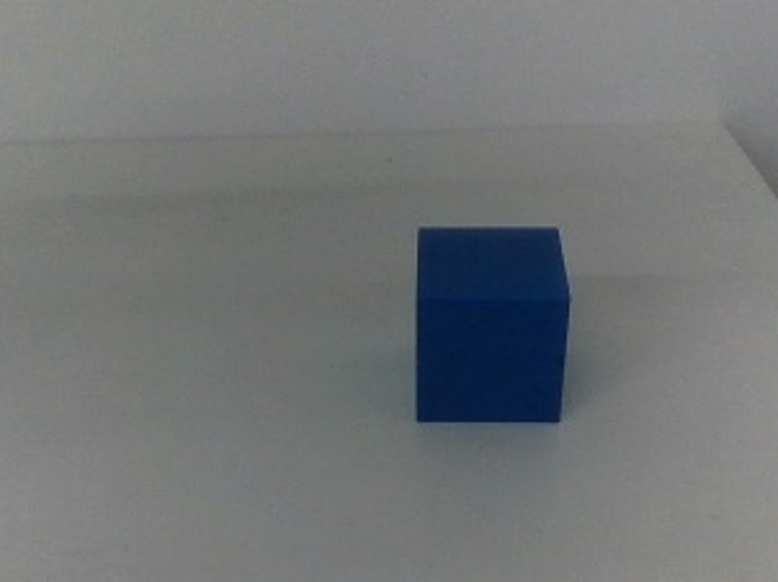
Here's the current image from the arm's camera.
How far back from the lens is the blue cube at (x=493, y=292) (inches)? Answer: 14.5
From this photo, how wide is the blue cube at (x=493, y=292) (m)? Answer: 0.047
